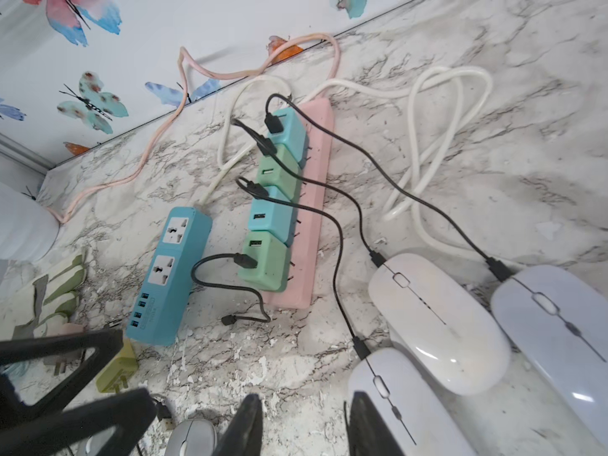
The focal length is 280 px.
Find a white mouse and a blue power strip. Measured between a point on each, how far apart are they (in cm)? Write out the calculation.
White mouse: at (442, 324), depth ≈ 19.9 cm
Blue power strip: at (154, 321), depth ≈ 31.5 cm
Gap across the image ≈ 26.4 cm
Depth gap = 31.5 - 19.9 = 11.6 cm
Distance = sqrt(gap across the image^2 + depth gap^2) = sqrt(26.4^2 + 11.6^2) = 28.8 cm
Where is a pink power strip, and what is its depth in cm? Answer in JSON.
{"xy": [297, 296], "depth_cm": 25.5}
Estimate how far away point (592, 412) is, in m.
0.162
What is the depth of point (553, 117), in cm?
24.3
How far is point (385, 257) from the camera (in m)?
0.262
